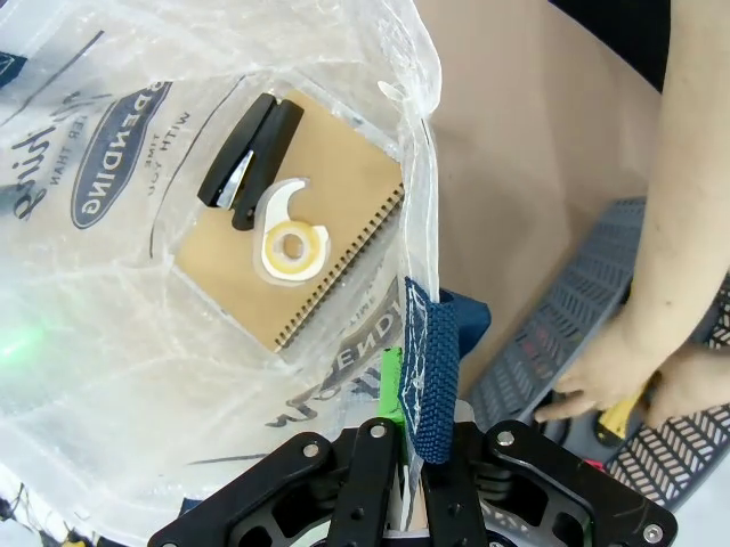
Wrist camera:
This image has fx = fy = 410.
the surface at (x=396, y=473) z distance from camera (cm)	9.4
the surface at (x=510, y=207) depth value (cm)	36.3
the surface at (x=584, y=172) distance from viewpoint (cm)	34.8
nearest pick (the surface at (x=461, y=122), the surface at (x=248, y=520))	surface at (x=248, y=520)
the surface at (x=589, y=517) depth estimate (cm)	7.0
measured depth of the surface at (x=581, y=26) (cm)	31.6
